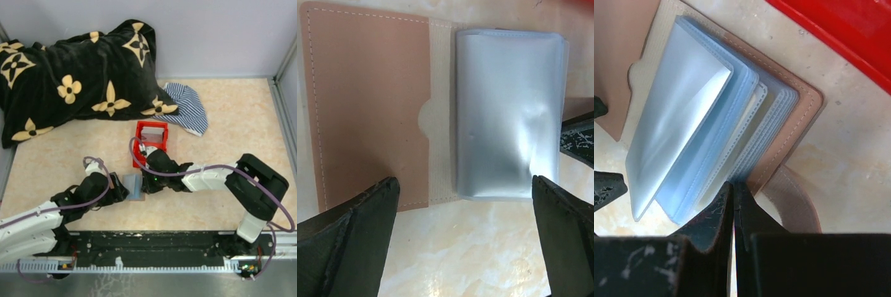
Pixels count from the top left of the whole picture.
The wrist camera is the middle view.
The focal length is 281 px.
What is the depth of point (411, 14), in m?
0.14
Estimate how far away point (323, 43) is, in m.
0.13
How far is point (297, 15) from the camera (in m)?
0.12
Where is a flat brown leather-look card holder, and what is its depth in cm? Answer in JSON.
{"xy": [372, 100], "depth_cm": 14.2}
